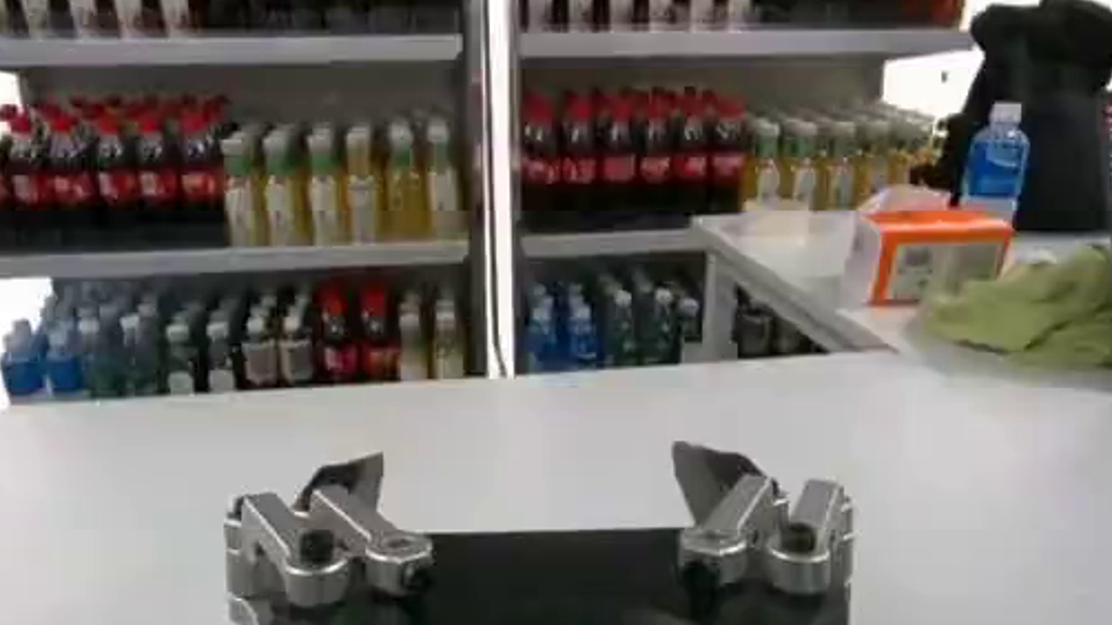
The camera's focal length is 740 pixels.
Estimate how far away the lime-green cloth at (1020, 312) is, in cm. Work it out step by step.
Real span: about 9.2 cm
Edges: (1016, 267), (1026, 362)
Span in pixels = sqrt((1026 - 1016)^2 + (362 - 267)^2) = 96 px
Depth = focal length * real span / span in pixels = 740 * 9.2 / 96 = 70.9 cm
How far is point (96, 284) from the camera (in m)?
1.53
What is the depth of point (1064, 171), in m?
1.10
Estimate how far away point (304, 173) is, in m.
1.34
